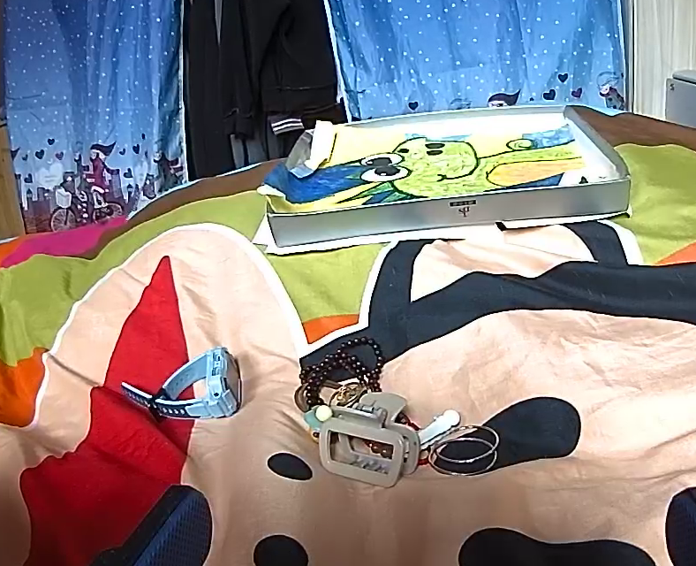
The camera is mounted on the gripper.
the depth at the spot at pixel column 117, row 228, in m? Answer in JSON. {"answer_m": 0.780}
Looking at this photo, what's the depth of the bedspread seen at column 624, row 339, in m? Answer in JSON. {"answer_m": 0.362}
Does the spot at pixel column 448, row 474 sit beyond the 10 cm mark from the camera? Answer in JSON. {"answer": true}
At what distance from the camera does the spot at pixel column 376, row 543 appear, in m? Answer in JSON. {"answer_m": 0.259}
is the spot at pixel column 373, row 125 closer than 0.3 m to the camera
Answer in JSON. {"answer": false}
